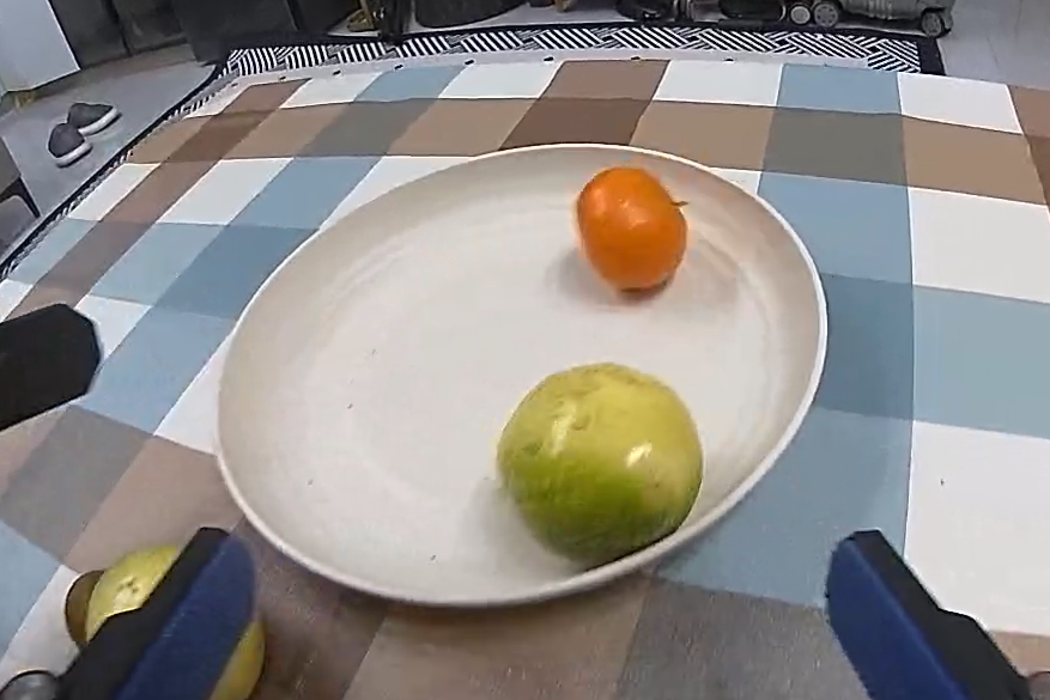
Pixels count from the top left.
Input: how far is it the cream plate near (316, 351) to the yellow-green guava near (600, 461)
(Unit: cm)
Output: 14.9 centimeters
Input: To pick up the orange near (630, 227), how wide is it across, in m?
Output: 0.040 meters
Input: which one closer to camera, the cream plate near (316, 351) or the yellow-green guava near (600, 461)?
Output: the yellow-green guava
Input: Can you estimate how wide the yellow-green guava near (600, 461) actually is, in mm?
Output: 51 millimeters
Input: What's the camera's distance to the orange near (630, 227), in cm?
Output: 26.1 centimeters
